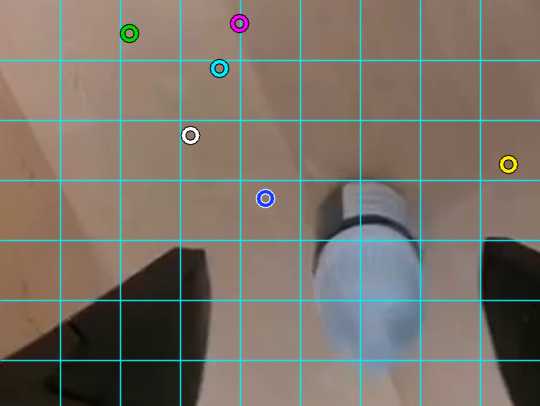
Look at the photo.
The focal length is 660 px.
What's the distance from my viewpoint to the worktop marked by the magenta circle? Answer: Approximately 5 inches
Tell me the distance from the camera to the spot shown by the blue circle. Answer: Approximately 5 inches
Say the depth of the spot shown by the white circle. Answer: Approximately 5 inches
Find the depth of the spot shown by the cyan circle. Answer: Approximately 5 inches
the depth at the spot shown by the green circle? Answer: Approximately 5 inches
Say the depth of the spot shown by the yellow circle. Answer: Approximately 5 inches
